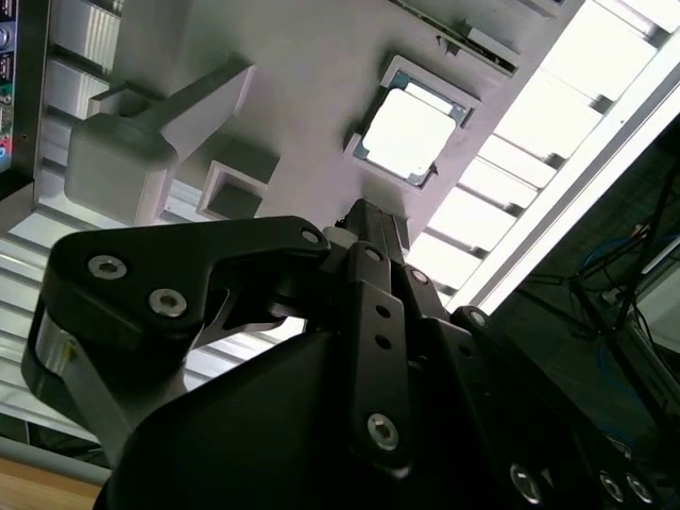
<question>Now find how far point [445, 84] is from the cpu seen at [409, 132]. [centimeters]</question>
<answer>3.1 centimeters</answer>
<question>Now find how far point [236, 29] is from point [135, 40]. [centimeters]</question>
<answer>6.0 centimeters</answer>
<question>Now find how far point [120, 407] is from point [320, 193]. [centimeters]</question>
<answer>22.7 centimeters</answer>
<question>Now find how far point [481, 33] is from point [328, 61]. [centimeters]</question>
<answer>8.2 centimeters</answer>
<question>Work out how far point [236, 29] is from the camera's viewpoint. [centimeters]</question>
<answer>23.1 centimeters</answer>
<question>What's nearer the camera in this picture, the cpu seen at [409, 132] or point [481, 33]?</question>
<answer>point [481, 33]</answer>
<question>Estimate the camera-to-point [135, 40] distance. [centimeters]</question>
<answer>23.8 centimeters</answer>
